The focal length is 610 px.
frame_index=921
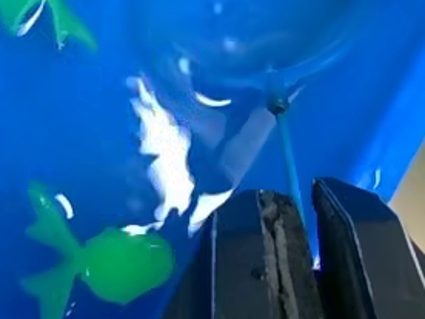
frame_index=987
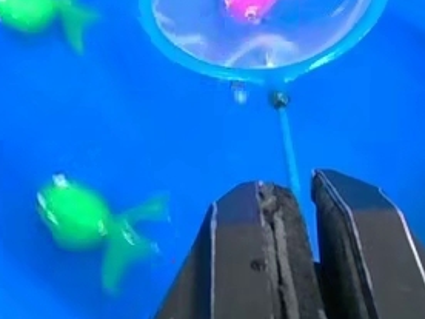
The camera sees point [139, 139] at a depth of 20.3 centimeters.
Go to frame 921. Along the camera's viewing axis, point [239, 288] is 6.7 centimeters out.
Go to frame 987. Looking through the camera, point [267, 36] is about 18.0 centimeters away.
